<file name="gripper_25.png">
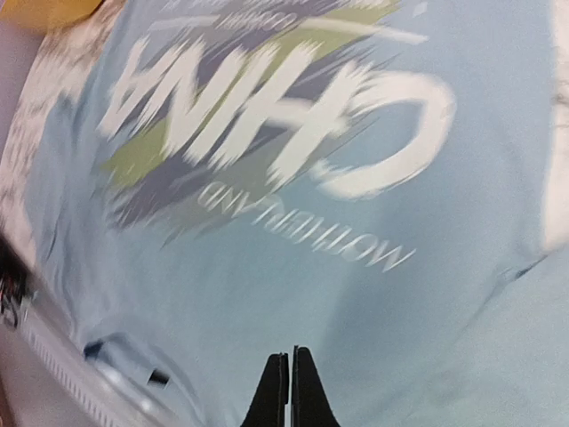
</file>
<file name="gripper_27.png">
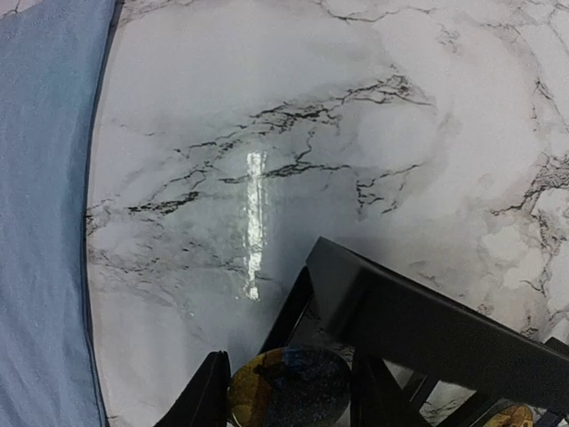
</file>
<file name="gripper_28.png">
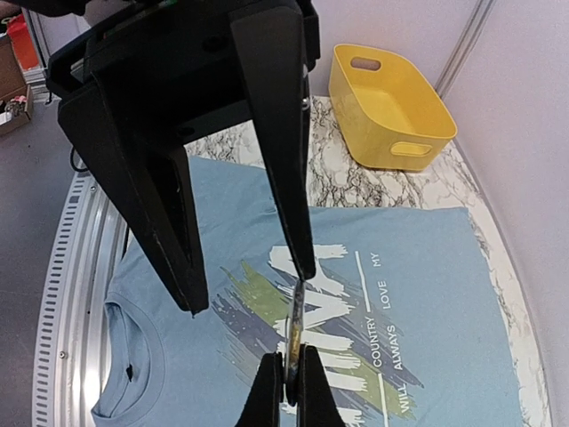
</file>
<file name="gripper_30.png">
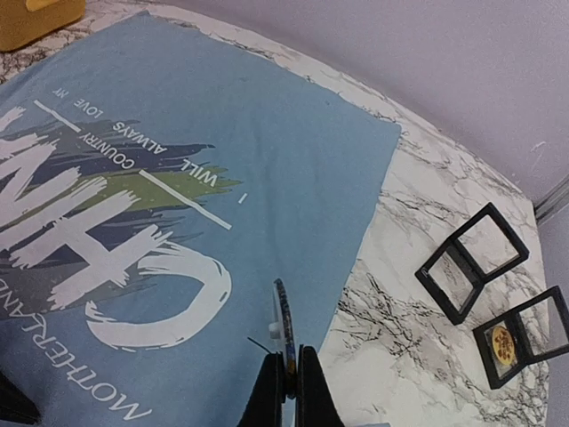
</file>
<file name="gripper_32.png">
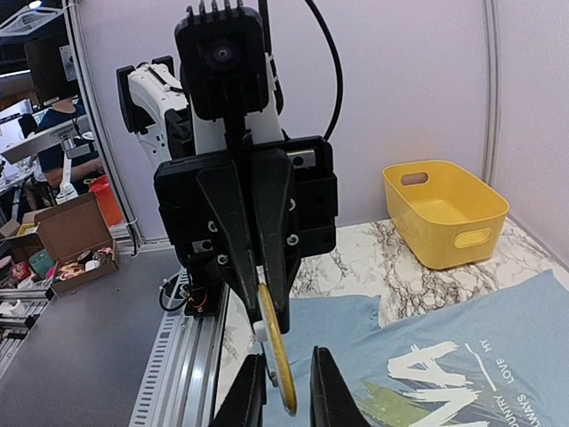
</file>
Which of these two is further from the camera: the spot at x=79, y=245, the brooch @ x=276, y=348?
the spot at x=79, y=245

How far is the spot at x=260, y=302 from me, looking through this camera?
91 mm

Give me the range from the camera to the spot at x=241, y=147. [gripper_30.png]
301 mm

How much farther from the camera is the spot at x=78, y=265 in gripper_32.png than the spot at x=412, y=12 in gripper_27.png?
595 mm

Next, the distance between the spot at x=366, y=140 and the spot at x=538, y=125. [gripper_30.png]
336 mm

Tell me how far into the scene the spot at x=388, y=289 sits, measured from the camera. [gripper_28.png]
432 mm

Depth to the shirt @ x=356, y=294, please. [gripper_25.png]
186 mm

